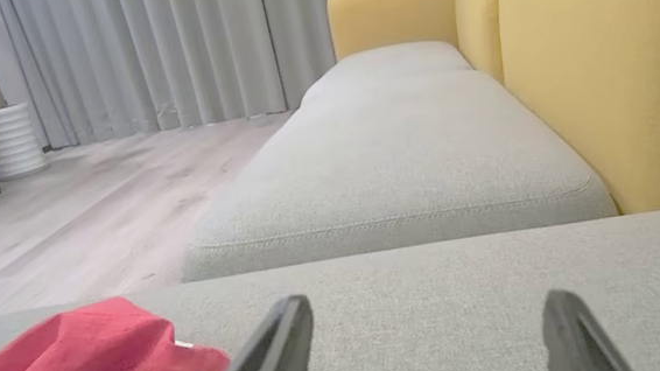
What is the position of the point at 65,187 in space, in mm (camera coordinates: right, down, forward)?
(-1263, 23, 3021)

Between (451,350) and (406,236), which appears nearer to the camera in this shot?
(451,350)

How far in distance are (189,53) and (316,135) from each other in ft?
10.352

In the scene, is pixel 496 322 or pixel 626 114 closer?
pixel 496 322

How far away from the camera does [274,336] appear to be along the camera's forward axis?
0.325 feet

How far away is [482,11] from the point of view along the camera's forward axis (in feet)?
5.859

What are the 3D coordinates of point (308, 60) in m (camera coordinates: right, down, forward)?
(-0.125, -0.804, 3.961)

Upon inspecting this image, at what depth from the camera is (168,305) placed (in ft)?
1.537

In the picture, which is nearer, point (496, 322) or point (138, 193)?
point (496, 322)

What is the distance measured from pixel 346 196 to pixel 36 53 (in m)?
3.967

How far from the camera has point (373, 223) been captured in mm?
699

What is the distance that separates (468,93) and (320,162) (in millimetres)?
491

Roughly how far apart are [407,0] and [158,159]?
59.82 inches

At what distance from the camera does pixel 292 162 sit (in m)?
0.927

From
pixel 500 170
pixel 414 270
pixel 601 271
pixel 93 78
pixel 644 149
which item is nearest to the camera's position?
pixel 601 271

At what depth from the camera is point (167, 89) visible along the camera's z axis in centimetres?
412.9

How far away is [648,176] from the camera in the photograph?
628 mm

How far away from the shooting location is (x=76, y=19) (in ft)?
13.255

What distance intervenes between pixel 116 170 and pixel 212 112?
42.56 inches

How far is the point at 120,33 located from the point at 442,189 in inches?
147.94

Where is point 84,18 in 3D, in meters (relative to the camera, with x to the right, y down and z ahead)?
(-1.516, -1.029, 4.037)

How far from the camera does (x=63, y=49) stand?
13.517 feet

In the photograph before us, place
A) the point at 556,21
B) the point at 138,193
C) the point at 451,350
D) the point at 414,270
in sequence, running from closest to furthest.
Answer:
1. the point at 451,350
2. the point at 414,270
3. the point at 556,21
4. the point at 138,193
